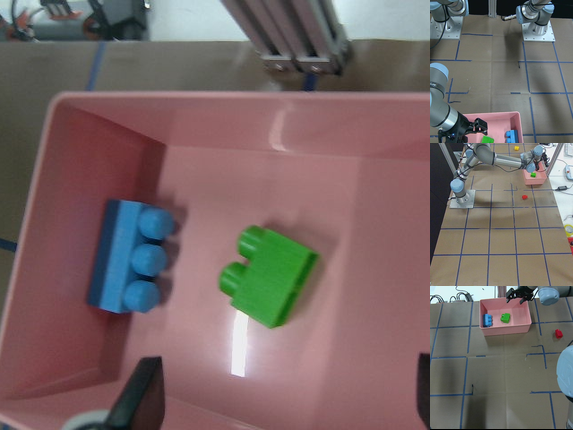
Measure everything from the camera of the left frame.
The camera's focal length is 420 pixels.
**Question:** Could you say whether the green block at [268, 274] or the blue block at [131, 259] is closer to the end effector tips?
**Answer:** In the comparison of the green block at [268, 274] and the blue block at [131, 259], the gripper's nearest is the green block.

